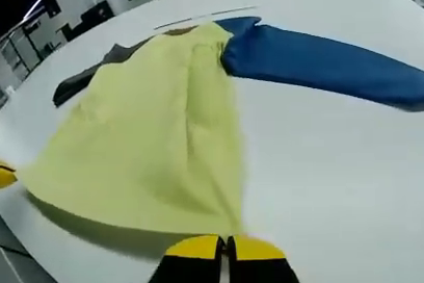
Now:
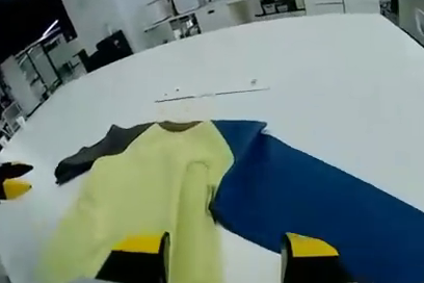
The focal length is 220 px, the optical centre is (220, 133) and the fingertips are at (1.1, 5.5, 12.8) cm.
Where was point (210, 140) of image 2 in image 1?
[212, 32]
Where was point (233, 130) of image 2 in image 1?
[231, 23]
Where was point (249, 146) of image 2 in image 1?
[248, 29]
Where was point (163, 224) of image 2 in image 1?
[173, 92]
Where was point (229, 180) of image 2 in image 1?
[233, 47]
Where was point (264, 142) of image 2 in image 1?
[260, 28]
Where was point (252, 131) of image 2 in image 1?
[248, 22]
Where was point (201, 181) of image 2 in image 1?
[207, 54]
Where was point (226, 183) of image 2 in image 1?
[231, 49]
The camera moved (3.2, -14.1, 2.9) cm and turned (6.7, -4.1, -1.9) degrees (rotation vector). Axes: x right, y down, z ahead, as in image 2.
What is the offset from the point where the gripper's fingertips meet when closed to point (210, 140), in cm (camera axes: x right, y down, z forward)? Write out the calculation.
Match in image 1: (212, 32)
Lens distortion: too large to triangulate
Depth by eye ≈ 34.1 cm
Right of the camera = (x - centre x) × depth / focal length = (210 - 220) × 34.1 / 220 = -1.6 cm
Down from the camera = (y - centre y) × depth / focal length = (140 - 133) × 34.1 / 220 = 1.1 cm
Offset = (right, down, depth) - fingertips = (-1.6, 1.1, 34.1) - (1.1, 5.5, 12.8) = (-2.7, -4.4, 21.3) cm
Between the fingers? no
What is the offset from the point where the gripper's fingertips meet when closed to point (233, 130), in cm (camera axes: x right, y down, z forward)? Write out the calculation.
Match in image 1: (231, 23)
Lens distortion: too large to triangulate
Depth by eye ≈ 33.8 cm
Right of the camera = (x - centre x) × depth / focal length = (233 - 220) × 33.8 / 220 = 2.0 cm
Down from the camera = (y - centre y) × depth / focal length = (130 - 133) × 33.8 / 220 = -0.5 cm
Offset = (right, down, depth) - fingertips = (2.0, -0.5, 33.8) - (1.1, 5.5, 12.8) = (0.9, -6.0, 21.0) cm
Between the fingers? no
